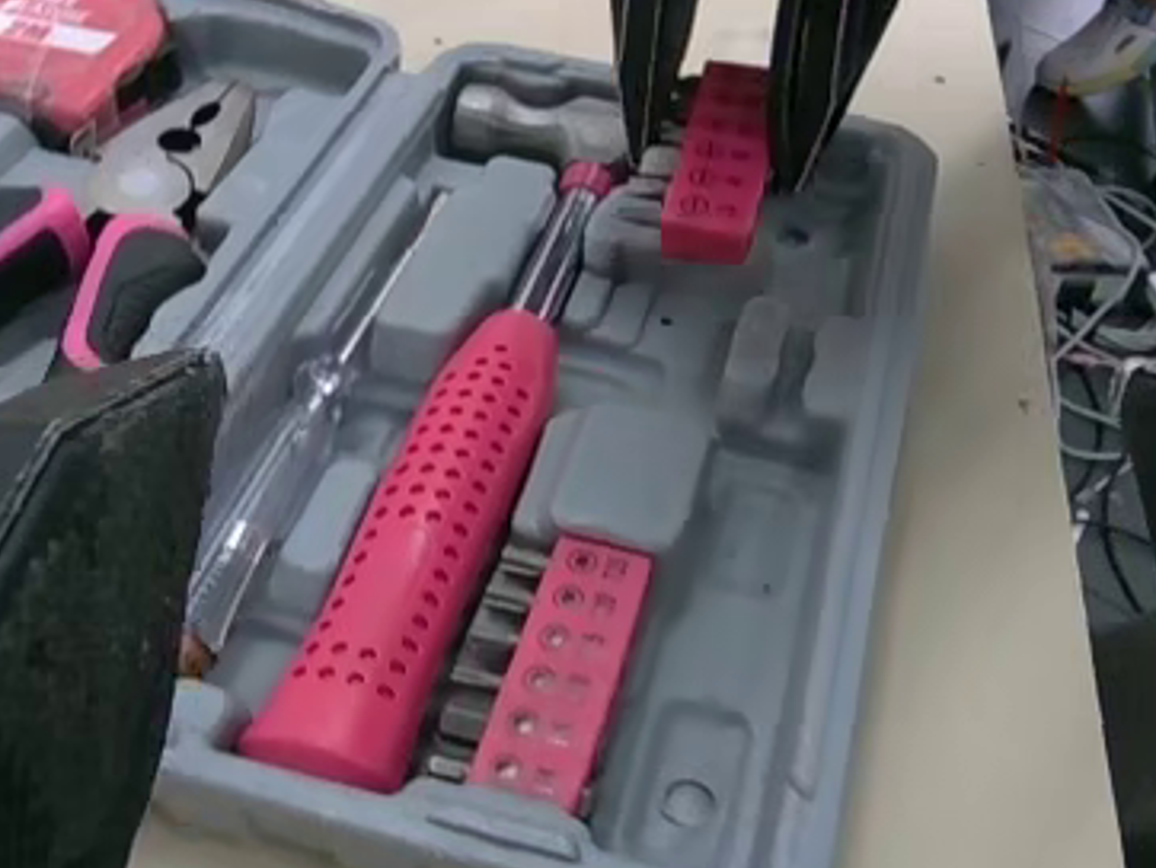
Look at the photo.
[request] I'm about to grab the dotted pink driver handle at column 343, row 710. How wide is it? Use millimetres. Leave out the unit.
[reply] 21
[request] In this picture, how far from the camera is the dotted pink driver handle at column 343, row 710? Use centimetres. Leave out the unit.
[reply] 17.3
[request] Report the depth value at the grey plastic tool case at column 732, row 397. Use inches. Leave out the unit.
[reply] 9.2
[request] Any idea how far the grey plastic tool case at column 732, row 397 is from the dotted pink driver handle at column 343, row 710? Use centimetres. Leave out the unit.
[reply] 9.6
